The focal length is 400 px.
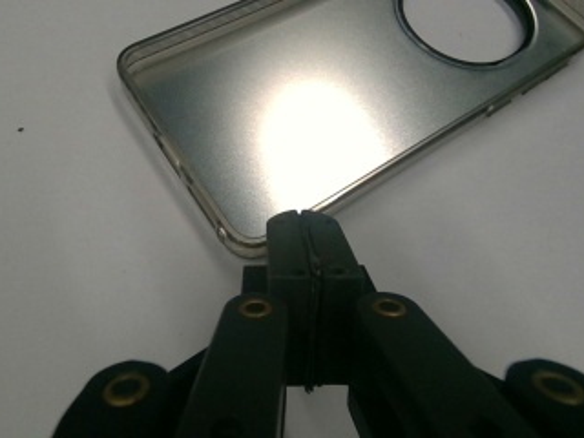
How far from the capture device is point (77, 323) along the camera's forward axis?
0.10 meters

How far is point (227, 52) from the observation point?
140 millimetres

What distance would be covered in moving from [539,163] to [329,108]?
0.07 m

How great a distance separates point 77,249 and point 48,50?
7.3 cm

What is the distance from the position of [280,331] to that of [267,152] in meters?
0.08

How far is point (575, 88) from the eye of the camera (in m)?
0.16

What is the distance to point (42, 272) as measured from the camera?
0.335 feet

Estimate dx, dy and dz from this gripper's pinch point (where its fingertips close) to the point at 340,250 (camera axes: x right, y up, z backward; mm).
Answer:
(9, 0, 35)

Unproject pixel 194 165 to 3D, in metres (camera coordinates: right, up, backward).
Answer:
(-0.030, 0.017, -0.121)

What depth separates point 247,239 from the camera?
112 millimetres

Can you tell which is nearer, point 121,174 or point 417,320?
point 417,320

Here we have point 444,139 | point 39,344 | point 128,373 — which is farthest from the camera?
point 444,139

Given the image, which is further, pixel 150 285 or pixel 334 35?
pixel 334 35

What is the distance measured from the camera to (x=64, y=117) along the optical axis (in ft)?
0.39

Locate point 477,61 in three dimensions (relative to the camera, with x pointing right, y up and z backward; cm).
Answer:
(7.0, 6.0, -15.6)

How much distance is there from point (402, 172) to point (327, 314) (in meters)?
0.07

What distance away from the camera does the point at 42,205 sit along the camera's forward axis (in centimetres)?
10.9

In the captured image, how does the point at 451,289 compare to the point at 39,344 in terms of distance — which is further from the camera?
the point at 451,289

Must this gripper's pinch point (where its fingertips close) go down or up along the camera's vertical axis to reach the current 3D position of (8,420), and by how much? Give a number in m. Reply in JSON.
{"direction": "down", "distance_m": 0.041}

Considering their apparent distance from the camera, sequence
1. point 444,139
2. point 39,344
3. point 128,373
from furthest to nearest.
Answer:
point 444,139, point 39,344, point 128,373

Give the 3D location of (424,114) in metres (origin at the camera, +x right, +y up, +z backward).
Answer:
(0.046, 0.037, -0.142)

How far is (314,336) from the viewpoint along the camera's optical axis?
0.07 metres

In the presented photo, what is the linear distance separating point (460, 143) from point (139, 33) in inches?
4.67

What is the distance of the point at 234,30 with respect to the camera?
14.4 cm

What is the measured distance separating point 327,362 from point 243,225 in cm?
5.3

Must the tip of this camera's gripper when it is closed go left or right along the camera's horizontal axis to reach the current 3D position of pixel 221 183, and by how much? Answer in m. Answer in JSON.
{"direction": "left", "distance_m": 0.022}

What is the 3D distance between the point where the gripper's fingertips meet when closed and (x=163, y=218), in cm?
3.9
